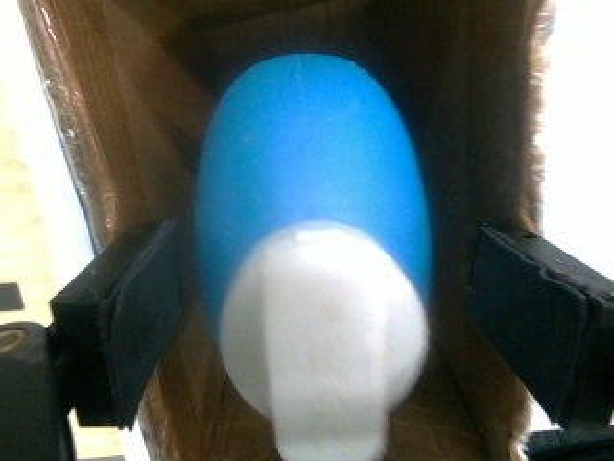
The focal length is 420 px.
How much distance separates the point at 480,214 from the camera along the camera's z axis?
0.324 ft

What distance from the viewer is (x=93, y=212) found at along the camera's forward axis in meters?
0.078

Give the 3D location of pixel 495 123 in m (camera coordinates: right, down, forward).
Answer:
(0.045, -0.026, 0.102)

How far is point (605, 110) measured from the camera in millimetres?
243

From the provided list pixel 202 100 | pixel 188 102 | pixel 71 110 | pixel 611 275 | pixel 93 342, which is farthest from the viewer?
pixel 611 275

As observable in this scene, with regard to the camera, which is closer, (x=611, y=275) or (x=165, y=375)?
(x=165, y=375)

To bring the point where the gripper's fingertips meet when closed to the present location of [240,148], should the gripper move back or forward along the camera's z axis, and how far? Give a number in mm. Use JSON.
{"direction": "back", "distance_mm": 38}

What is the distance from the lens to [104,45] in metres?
0.099

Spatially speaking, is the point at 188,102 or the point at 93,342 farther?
the point at 188,102

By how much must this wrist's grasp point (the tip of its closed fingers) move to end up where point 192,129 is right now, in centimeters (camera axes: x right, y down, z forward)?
(-5.0, -4.9, 5.4)

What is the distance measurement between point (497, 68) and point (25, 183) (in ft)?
0.932

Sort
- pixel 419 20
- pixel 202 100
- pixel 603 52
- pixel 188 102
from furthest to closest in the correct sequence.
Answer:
1. pixel 603 52
2. pixel 202 100
3. pixel 188 102
4. pixel 419 20

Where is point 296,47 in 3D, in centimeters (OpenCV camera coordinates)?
(-0.6, -10.0, 22.6)

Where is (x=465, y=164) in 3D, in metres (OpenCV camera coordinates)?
(0.040, -0.017, 0.107)

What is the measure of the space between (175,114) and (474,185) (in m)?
0.105

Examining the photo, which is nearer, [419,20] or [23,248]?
[419,20]

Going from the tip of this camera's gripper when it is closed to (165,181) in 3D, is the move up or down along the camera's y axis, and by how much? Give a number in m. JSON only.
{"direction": "up", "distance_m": 0.022}

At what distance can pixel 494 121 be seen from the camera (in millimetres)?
103

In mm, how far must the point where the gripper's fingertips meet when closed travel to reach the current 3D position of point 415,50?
87

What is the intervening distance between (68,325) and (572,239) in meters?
0.284

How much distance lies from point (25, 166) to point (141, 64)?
0.622 feet

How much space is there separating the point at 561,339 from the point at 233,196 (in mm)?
60

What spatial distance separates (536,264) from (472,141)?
49 millimetres

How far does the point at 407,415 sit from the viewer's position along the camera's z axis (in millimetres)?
129

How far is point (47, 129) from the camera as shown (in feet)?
0.810

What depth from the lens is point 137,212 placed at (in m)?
0.092

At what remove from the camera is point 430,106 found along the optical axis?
0.456 feet
